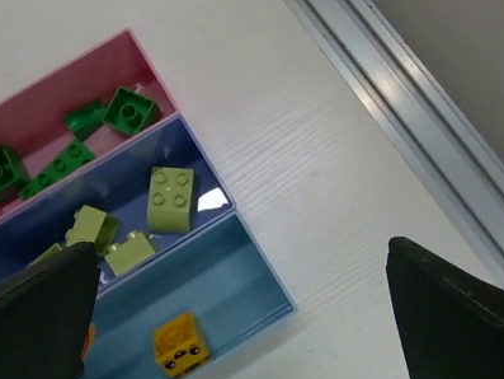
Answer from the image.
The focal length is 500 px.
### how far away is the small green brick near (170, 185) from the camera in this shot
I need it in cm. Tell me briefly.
The small green brick near (170, 185) is at a depth of 37.1 cm.

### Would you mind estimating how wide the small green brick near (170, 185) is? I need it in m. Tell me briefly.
The small green brick near (170, 185) is approximately 0.032 m in width.

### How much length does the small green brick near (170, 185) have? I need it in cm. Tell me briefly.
Along its longest axis, the small green brick near (170, 185) measures 4.8 cm.

